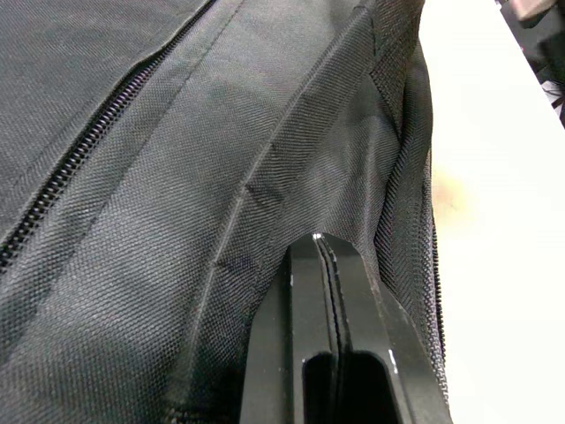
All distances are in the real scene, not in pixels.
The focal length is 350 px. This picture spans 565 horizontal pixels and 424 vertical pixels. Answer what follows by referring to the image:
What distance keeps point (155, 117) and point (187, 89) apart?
15mm

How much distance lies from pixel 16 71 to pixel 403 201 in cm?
12.2

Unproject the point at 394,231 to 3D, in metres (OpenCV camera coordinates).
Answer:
(0.035, 0.006, 0.110)

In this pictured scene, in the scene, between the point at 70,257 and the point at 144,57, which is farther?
the point at 144,57

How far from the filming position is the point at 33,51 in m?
0.101

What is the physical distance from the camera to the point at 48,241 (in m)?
0.070

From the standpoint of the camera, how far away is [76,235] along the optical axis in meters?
0.073

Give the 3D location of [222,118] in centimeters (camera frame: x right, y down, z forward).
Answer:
(-1.7, -2.7, 10.0)

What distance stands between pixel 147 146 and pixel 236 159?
0.023 m

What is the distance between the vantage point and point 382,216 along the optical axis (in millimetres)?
114

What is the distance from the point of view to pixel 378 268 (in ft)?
0.339

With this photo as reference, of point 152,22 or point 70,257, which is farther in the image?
point 152,22

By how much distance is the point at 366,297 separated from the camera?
6.7 centimetres

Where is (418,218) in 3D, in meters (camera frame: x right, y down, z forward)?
(0.043, 0.002, 0.112)

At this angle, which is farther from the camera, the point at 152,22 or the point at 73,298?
the point at 152,22

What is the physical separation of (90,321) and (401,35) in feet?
0.414

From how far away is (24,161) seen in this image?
0.256ft

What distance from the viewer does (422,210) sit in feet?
0.373

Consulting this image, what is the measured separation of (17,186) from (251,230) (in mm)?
52

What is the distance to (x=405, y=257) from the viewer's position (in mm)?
105

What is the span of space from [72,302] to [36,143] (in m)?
0.040
